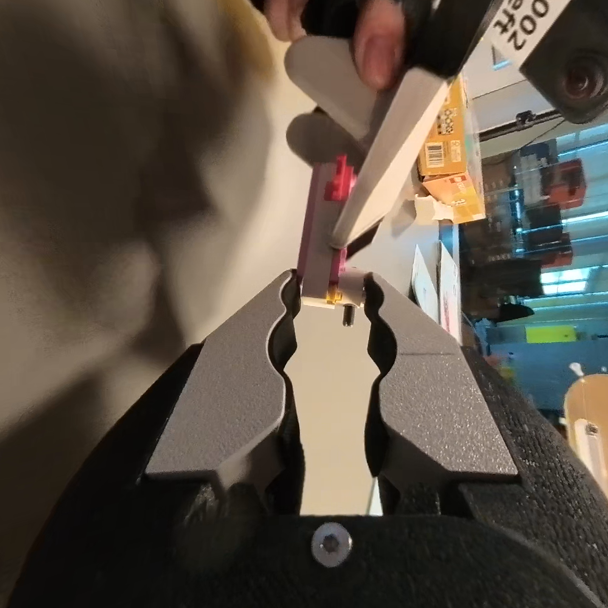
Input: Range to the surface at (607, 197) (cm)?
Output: 414.1
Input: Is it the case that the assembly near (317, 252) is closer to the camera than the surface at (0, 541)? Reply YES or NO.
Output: NO
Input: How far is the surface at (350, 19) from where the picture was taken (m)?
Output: 0.125
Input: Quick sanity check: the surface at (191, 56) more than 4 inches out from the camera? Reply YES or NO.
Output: YES
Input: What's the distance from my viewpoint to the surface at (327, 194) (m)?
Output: 0.133
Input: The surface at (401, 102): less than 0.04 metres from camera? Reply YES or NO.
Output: NO
